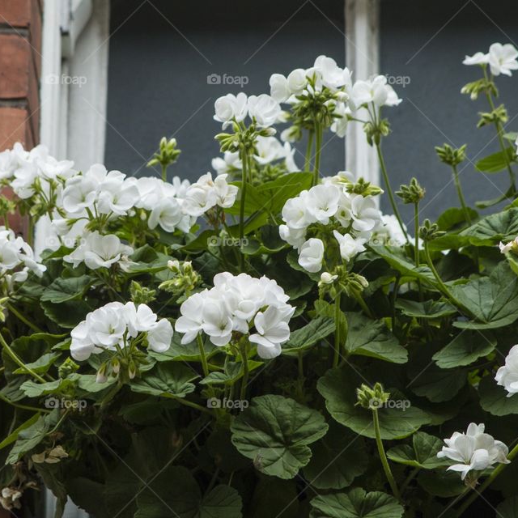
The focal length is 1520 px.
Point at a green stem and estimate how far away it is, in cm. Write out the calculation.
Pixel: (500, 136)
Opposite edges: (484, 68), (513, 189)
Size in the image = sqrt((513 - 484)**2 + (189 - 68)**2) = 124 px
Real size ~ 14.0 cm
Distance from the camera = focal length * real size / size in the image = 1520 * 14.0 / 124 = 171.6 cm
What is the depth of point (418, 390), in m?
1.482
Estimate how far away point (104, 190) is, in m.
1.538
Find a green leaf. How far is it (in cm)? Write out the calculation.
Pixel: (362, 417)
Opposite edges: (317, 384), (416, 430)
Size in the image = sqrt((416 - 317)**2 + (430 - 384)**2) = 109 px
Real size ~ 10.4 cm
Distance from the camera = focal length * real size / size in the image = 1520 * 10.4 / 109 = 145.0 cm
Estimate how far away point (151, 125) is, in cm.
192.3
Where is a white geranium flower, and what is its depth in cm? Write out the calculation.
Pixel: (238, 312)
Opposite edges: (180, 311), (292, 314)
Size in the image = sqrt((292 - 180)**2 + (314 - 311)**2) = 112 px
Real size ~ 10.1 cm
Distance from the camera = focal length * real size / size in the image = 1520 * 10.1 / 112 = 137.1 cm
